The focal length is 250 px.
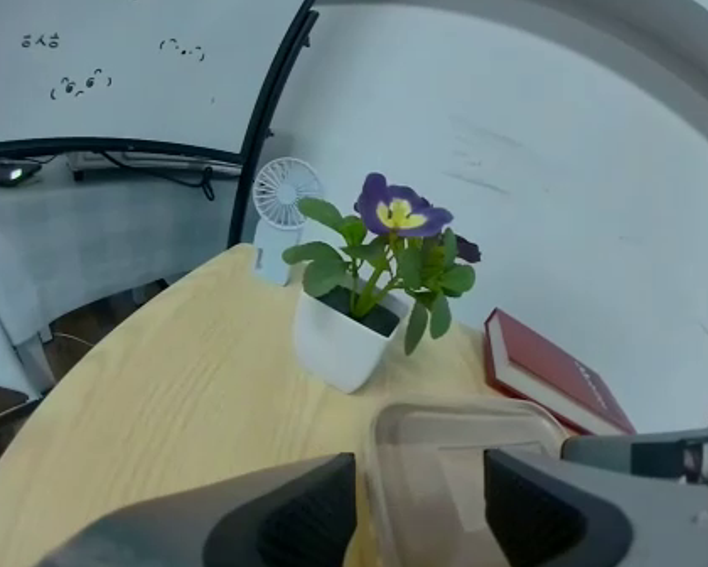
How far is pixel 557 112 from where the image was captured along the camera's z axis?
0.35m

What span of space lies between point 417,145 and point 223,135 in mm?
376

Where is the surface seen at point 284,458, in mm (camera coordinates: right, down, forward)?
(-44, 96, 125)

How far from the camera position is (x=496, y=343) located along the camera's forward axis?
0.28m

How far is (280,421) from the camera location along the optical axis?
147mm

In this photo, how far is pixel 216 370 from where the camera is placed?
0.17 metres

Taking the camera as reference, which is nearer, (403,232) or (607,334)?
(403,232)

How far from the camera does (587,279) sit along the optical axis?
361 millimetres

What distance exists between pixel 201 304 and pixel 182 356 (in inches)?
2.55

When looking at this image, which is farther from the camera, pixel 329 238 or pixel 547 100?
pixel 329 238

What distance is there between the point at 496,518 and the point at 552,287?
0.49 meters

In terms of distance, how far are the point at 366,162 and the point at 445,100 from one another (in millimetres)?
221

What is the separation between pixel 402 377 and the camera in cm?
21.9

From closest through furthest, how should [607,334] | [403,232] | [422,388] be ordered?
[403,232] < [422,388] < [607,334]

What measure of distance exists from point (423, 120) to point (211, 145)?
16.28 inches

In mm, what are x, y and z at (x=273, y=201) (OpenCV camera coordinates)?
(-81, -82, 258)

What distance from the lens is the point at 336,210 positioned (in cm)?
16.4

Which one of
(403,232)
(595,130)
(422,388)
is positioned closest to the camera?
(403,232)

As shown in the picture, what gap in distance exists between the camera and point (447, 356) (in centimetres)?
27.4

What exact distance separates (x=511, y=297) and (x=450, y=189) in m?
0.26

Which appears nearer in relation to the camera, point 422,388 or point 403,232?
point 403,232

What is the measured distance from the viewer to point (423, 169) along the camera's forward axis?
512mm

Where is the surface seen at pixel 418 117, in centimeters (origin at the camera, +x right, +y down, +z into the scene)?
(12.3, -36.5, 49.9)
